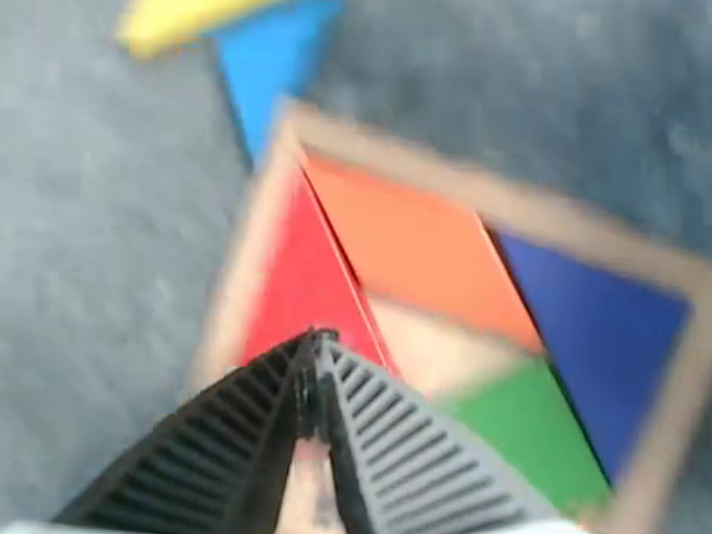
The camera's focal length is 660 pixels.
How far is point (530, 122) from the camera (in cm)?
17.6
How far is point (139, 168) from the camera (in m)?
0.206
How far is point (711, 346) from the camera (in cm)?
15.9
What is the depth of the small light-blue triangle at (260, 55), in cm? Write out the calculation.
Real span ≈ 3.0 cm
Edges: (220, 30), (307, 85)
Span in the image = √((307 − 220)² + (85 − 30)²) = 103 px
Depth = focal length × real span / span in the image = 660 × 3.0 / 103 = 19.2 cm
